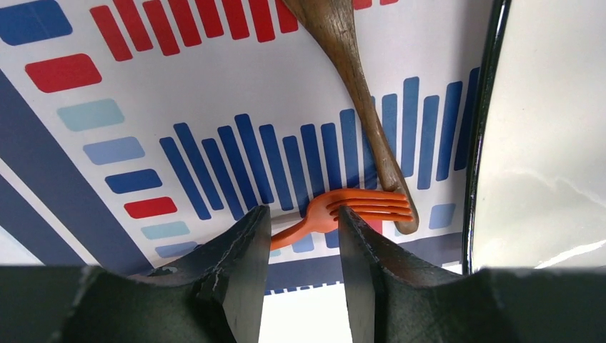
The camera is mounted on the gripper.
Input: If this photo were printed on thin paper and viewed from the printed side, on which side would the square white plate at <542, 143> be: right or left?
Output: right
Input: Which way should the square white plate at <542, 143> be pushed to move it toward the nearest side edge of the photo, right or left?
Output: right
